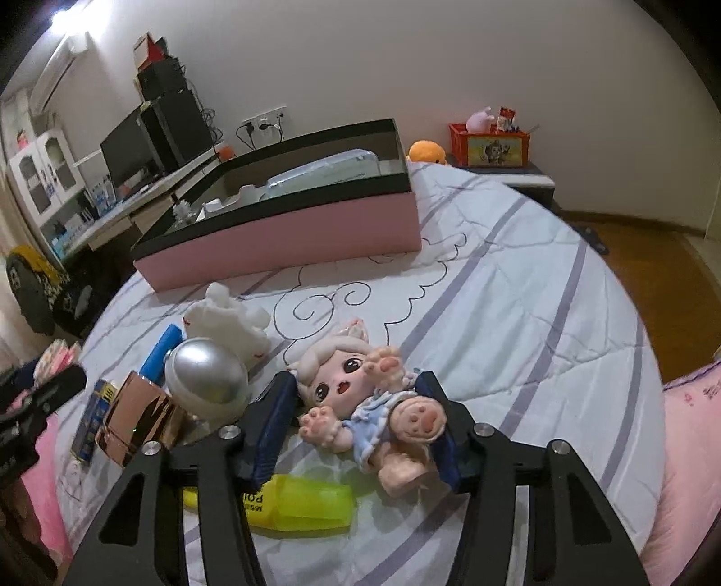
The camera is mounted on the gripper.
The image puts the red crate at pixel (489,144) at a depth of 87.4 centimeters.
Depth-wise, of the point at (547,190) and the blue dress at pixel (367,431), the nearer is the blue dress at pixel (367,431).
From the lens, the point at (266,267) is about 21.2 centimeters away.
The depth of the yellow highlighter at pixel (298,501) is 8.6 centimeters.
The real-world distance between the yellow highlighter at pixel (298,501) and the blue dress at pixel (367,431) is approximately 4.2 centimeters.
